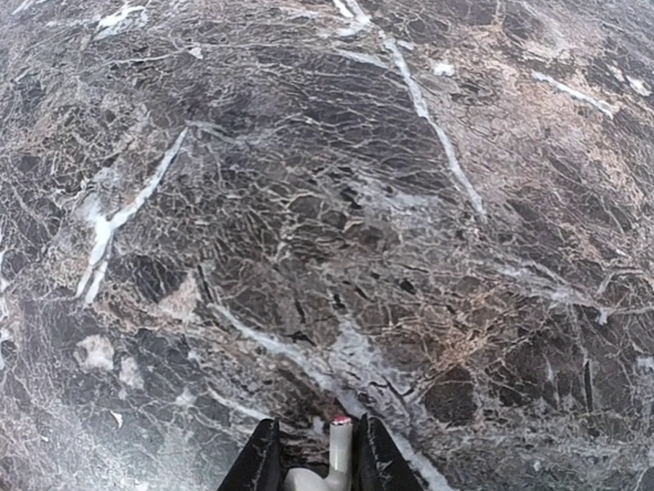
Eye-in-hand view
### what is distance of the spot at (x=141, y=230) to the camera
Approximately 4.5 in

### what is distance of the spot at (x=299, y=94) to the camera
Approximately 5.0 in

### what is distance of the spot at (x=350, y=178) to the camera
Approximately 4.7 in

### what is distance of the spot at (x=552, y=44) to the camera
Approximately 5.4 in

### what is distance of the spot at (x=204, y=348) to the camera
Approximately 4.1 in

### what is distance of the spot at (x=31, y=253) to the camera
Approximately 4.5 in

